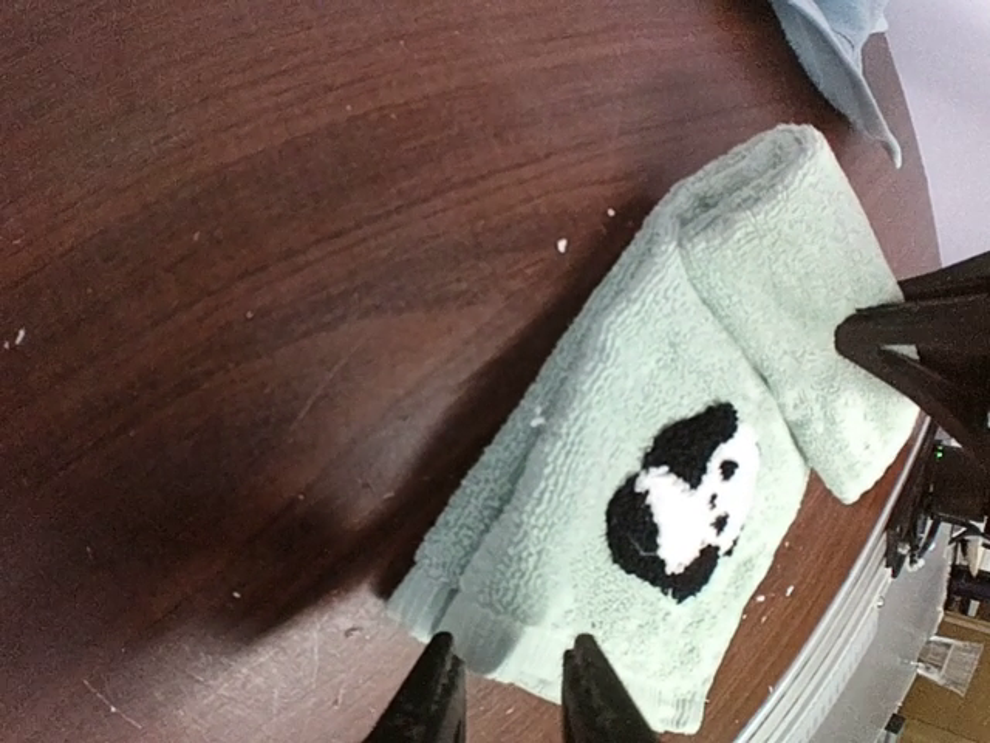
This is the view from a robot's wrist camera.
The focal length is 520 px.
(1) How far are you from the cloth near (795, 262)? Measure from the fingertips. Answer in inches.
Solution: Looks like 4.9 in.
